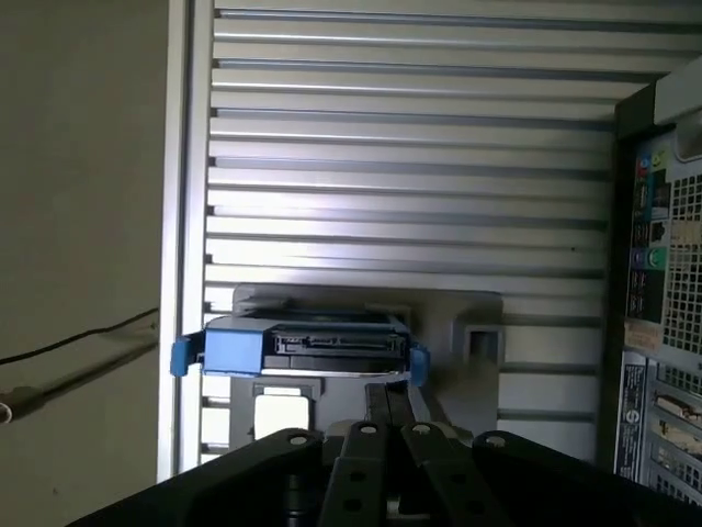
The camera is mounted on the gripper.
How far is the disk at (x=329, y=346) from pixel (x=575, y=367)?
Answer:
0.25 m.
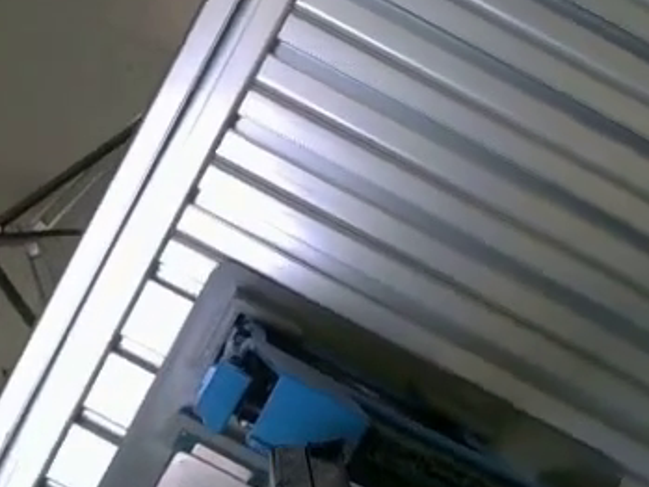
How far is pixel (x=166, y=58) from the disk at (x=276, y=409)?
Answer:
1.05 m.
